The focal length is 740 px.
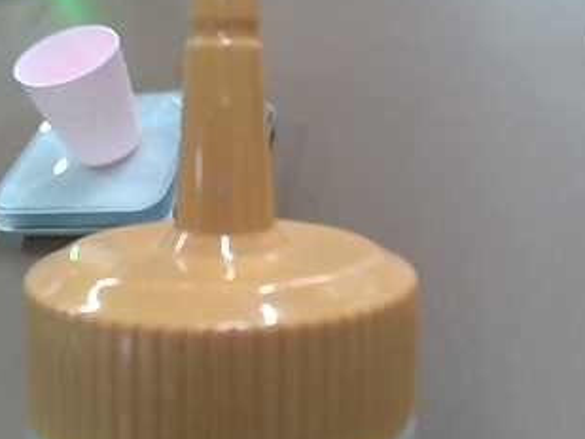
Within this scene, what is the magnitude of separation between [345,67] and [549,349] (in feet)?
1.105

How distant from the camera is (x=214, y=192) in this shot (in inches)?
3.88

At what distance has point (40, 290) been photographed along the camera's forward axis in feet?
0.304

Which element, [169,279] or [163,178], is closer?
[169,279]

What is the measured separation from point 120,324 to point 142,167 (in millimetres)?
474

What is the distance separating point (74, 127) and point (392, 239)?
0.237 meters

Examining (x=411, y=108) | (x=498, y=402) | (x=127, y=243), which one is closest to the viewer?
(x=127, y=243)

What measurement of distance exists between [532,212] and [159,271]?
423 millimetres

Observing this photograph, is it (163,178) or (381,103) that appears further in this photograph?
(381,103)

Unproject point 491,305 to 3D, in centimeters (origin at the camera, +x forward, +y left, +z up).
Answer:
(43.3, -11.7, -5.1)

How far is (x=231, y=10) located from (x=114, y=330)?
44mm

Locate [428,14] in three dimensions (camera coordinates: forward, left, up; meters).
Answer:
(0.686, -0.129, 0.195)

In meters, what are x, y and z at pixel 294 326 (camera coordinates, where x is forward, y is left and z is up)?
(0.083, 0.000, -0.012)

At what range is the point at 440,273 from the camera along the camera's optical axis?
45.9 cm

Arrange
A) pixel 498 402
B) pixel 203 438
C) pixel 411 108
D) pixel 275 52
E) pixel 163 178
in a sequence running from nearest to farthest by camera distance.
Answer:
pixel 203 438 < pixel 498 402 < pixel 163 178 < pixel 411 108 < pixel 275 52

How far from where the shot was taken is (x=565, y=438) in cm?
36.6

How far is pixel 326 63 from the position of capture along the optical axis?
0.661 meters

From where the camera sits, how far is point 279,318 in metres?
0.083

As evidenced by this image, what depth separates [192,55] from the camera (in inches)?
3.87

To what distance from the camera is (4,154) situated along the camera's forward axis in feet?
2.188

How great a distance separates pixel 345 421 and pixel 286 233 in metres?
0.029

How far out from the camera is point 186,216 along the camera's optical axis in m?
0.101
